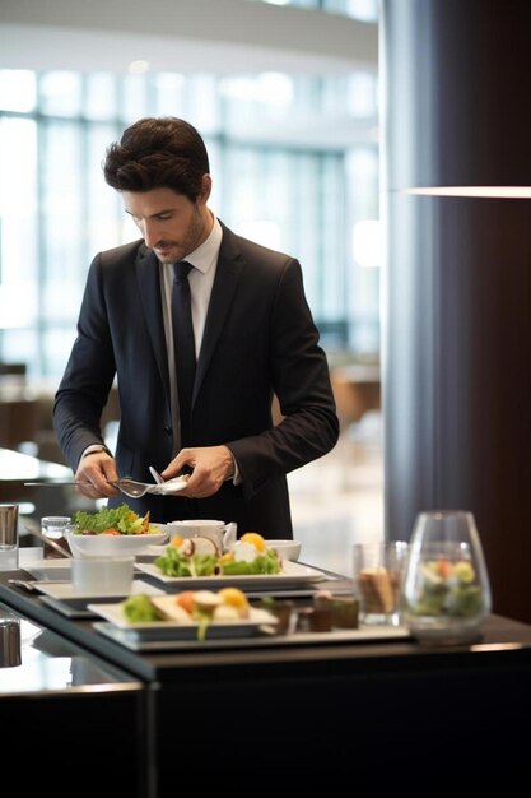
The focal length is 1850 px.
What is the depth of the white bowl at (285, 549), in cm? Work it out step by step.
Opposite edges: (266, 544), (301, 544)
Real size ≈ 6.4 cm
Size in the image = 301 − 266 = 35 px
Depth = focal length × real size / size in the image = 1850 × 6.4 / 35 = 338.3 cm
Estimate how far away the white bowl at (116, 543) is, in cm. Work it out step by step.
Opposite edges: (67, 542), (166, 540)
Real size ≈ 18.4 cm
Size in the image = √((166 − 67)² + (542 − 540)²) = 99 px
Depth = focal length × real size / size in the image = 1850 × 18.4 / 99 = 343.8 cm
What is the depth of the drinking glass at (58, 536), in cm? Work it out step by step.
Opposite edges: (55, 516), (55, 558)
Real size ≈ 8.5 cm
Size in the image = 558 − 516 = 42 px
Depth = focal length × real size / size in the image = 1850 × 8.5 / 42 = 374.4 cm
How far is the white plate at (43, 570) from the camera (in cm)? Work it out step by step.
Opposite edges: (21, 569), (71, 568)
Real size ≈ 9.1 cm
Size in the image = √((71 − 21)² + (569 − 568)²) = 50 px
Depth = focal length × real size / size in the image = 1850 × 9.1 / 50 = 336.7 cm
